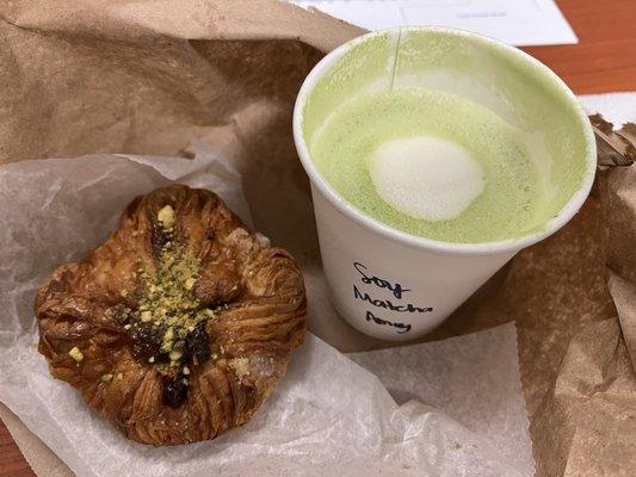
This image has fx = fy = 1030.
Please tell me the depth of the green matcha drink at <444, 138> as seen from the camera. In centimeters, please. The green matcha drink at <444, 138> has a depth from the camera of 33.3 centimeters.
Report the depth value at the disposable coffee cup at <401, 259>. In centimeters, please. The camera sees the disposable coffee cup at <401, 259> at a depth of 30.2 centimeters.
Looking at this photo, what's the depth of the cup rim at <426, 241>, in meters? Seen from the camera, the cup rim at <426, 241> lies at a depth of 0.285 meters.
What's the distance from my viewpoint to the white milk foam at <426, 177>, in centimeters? In camera coordinates, the white milk foam at <426, 177> has a depth of 32.0 centimeters.
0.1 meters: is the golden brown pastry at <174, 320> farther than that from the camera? yes
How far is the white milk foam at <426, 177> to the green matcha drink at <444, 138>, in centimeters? Taking depth into account, the white milk foam at <426, 177> and the green matcha drink at <444, 138> are 2.0 centimeters apart.
